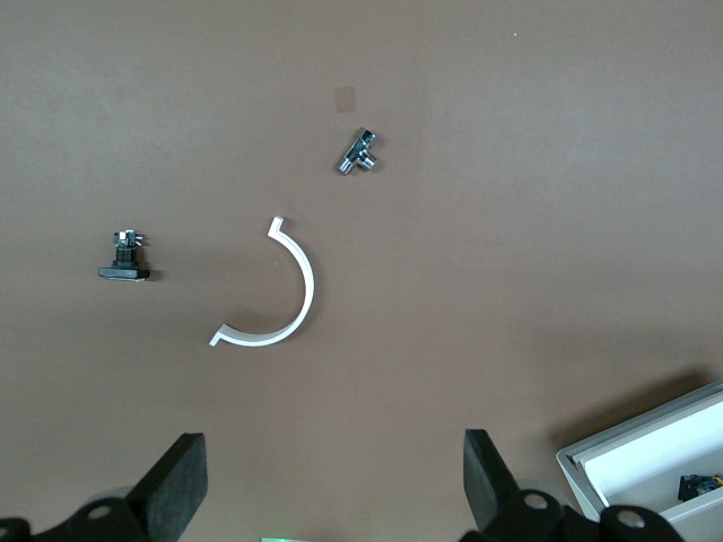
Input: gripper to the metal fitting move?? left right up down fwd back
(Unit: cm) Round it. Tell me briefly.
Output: 1 cm to the right, 18 cm up and 38 cm forward, gripper frame.
